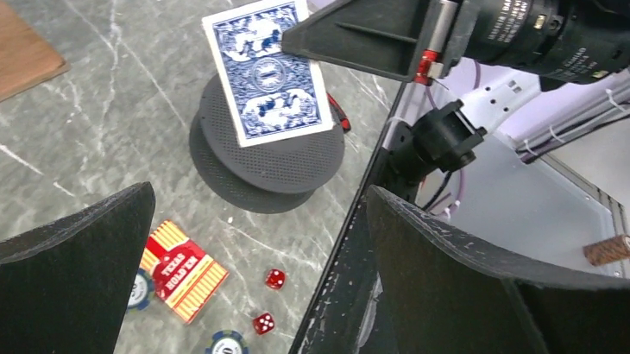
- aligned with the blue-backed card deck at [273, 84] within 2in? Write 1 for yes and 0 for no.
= 1
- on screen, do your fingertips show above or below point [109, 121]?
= below
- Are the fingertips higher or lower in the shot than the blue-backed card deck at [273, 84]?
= lower
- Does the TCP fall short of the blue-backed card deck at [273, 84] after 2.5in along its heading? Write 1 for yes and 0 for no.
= 1
